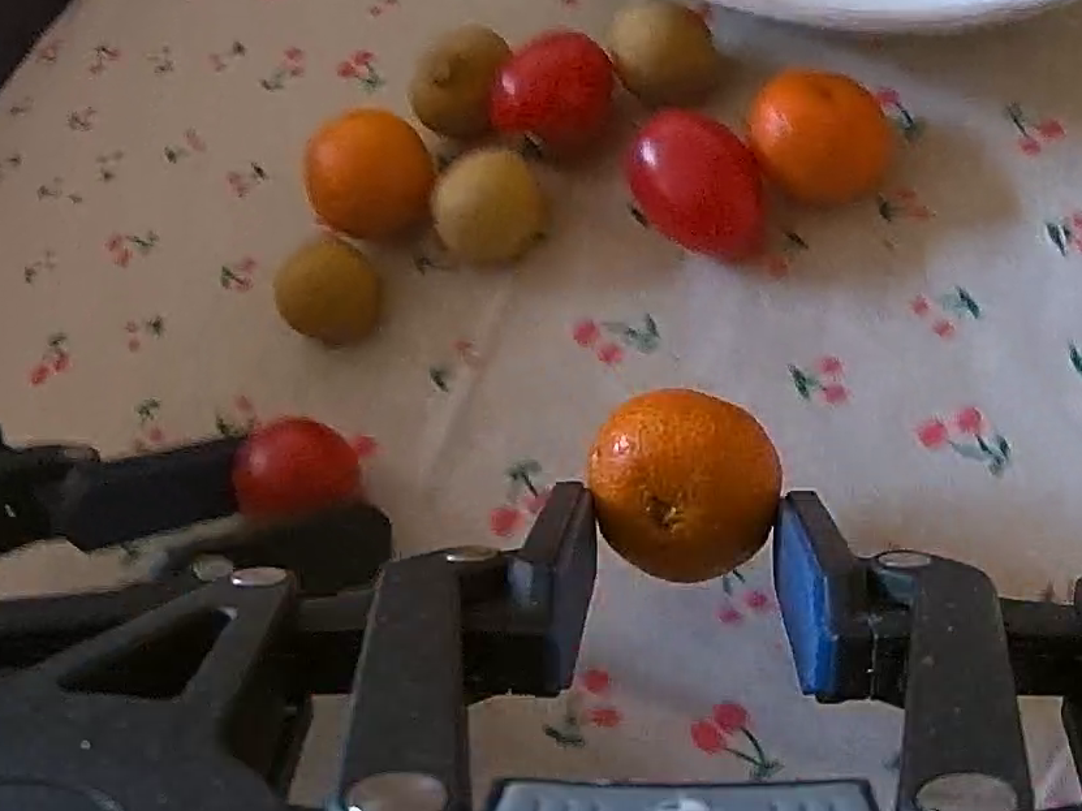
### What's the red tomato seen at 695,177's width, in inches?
1.3 inches

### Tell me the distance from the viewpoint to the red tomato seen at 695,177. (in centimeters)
21.1 centimeters

